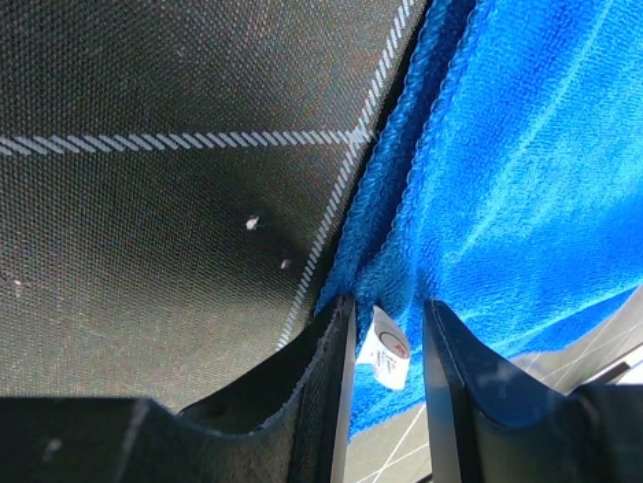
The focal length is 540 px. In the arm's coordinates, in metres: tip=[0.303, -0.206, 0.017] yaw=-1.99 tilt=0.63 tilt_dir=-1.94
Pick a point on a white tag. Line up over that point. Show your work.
White tag: at (385, 350)
Spot straight below the gripper: (385, 306)
Offset right in the picture: about -0.006 m
Offset up in the picture: about -0.006 m
Picture right, in the arm's axes = (cos(yaw), sin(yaw)) = (cos(-1.99), sin(-1.99)) = (-0.407, -0.913)
Picture up, in the arm's axes = (-sin(yaw), cos(yaw)) = (0.913, -0.407)
Move = offset right * picture right + offset up * picture up = -0.006 * (-0.407, -0.913) + (-0.006) * (0.913, -0.407) = (-0.003, 0.008) m
Goal = tip + move = (0.303, -0.206) + (-0.003, 0.008) = (0.300, -0.198) m
Length of the move = sqrt((-0.003)^2 + 0.008^2) = 0.009 m
Already lined up (within 0.02 m)? 0.009 < 0.02, so yes
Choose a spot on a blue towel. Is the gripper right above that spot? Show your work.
Blue towel: at (610, 92)
Spot straight below the gripper: (385, 306)
Offset right in the picture: about 0.077 m
Offset up in the picture: about 0.040 m
Picture right, in the arm's axes = (cos(yaw), sin(yaw)) = (cos(-1.99), sin(-1.99)) = (-0.407, -0.913)
Picture up, in the arm's axes = (-sin(yaw), cos(yaw)) = (0.913, -0.407)
Move = offset right * picture right + offset up * picture up = 0.077 * (-0.407, -0.913) + 0.040 * (0.913, -0.407) = (0.005, -0.087) m
Goal = tip + move = (0.303, -0.206) + (0.005, -0.087) = (0.308, -0.293) m
Length of the move = sqrt(0.005^2 + (-0.087)^2) = 0.087 m
Lined up (within 0.02 m)? 0.087 >= 0.02, so no
